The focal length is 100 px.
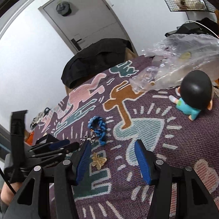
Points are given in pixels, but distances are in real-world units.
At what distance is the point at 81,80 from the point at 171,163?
2.115ft

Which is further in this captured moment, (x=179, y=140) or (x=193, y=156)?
(x=179, y=140)

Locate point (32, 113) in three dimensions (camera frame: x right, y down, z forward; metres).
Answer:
(-1.660, 0.059, 1.773)

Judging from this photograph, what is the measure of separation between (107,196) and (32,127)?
2.239 meters

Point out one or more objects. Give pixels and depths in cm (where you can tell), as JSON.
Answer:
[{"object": "clear plastic bag", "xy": [186, 55]}, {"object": "gold butterfly brooch", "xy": [98, 160], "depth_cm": 19.8}]

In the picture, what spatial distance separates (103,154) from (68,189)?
0.563 ft

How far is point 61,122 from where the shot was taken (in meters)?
0.417

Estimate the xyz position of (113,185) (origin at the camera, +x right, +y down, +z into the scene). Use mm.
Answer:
(6, 136, 149)

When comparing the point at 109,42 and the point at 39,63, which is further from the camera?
the point at 39,63

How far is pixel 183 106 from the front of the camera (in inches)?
6.32

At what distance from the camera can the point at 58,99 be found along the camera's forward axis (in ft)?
5.836

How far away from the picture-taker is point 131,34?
1.255 m

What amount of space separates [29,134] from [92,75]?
246.3 centimetres

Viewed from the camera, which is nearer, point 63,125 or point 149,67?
point 149,67

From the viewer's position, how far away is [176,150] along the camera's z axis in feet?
0.445

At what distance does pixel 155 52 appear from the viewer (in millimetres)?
254

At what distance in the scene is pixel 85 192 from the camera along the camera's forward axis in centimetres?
16.2

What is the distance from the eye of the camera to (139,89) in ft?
0.954
